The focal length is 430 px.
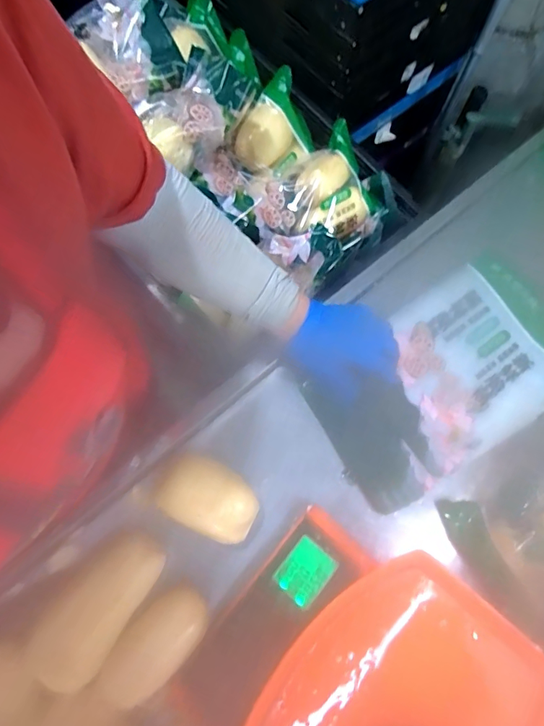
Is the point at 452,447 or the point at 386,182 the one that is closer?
the point at 452,447

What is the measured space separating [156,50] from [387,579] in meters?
0.778

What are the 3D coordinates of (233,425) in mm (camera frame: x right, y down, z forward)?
(-47, 80, 543)

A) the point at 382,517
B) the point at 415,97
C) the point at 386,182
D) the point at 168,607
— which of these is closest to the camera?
the point at 168,607

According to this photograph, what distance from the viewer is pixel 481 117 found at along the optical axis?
0.727 metres

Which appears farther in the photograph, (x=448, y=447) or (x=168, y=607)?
(x=448, y=447)

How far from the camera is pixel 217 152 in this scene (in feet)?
2.127

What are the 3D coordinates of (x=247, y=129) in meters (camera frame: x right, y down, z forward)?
(-0.035, -0.350, 0.665)

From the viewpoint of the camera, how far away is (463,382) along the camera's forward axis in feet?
1.775

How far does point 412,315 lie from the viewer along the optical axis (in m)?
0.569

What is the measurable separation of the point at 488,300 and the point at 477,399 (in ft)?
0.450

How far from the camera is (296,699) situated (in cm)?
35.9

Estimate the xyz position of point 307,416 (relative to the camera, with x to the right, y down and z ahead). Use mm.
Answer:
(47, 69, 539)

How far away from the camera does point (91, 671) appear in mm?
393

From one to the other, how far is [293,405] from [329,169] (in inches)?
13.61

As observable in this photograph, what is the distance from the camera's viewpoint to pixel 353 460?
525mm

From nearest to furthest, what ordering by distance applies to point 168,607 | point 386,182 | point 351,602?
point 351,602
point 168,607
point 386,182

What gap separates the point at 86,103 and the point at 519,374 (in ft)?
1.768

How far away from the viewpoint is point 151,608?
17.76 inches

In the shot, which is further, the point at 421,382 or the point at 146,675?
the point at 421,382

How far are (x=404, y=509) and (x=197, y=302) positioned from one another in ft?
1.287

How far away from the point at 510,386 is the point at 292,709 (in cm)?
43.9

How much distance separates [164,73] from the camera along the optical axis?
26.12 inches
